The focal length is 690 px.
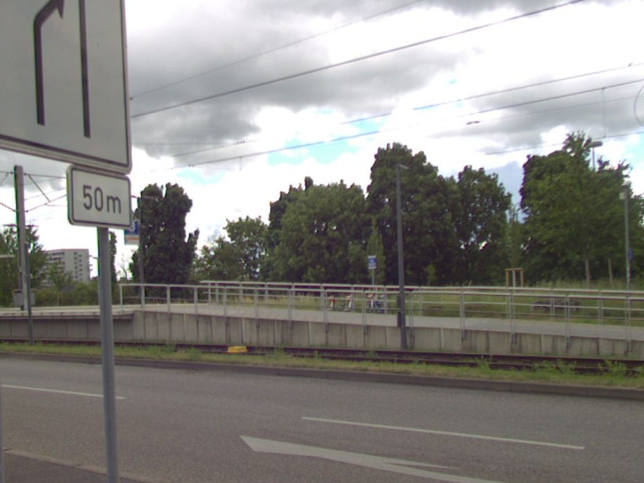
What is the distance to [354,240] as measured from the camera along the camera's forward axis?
1880 inches

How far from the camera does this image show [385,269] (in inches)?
1773

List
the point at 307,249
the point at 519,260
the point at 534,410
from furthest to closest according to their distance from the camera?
the point at 307,249
the point at 519,260
the point at 534,410

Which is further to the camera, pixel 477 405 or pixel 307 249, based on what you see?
pixel 307 249

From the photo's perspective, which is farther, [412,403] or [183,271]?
[183,271]

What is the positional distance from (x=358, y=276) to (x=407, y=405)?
3637 cm

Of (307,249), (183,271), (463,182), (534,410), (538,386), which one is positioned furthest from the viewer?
(183,271)

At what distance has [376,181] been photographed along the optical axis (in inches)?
1817

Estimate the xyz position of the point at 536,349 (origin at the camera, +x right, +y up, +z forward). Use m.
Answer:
(4.94, -2.48, 16.79)

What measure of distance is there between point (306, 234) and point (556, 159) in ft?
52.6

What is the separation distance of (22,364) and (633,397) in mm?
12099

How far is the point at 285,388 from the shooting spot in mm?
10564

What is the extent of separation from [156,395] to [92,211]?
656cm

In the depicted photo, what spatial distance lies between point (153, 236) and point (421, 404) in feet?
163

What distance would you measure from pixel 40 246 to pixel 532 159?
3631 cm

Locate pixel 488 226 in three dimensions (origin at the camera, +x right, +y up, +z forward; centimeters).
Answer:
(1069, 85, 4720)

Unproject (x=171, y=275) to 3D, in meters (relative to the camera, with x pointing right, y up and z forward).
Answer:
(-12.63, -2.72, 56.48)

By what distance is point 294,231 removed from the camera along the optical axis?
44.8 m

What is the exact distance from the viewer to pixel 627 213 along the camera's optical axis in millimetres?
30474

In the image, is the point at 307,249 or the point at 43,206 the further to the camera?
the point at 307,249

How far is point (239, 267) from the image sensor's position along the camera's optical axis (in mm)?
43503

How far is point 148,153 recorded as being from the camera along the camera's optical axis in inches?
171

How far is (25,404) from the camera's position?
9.18m
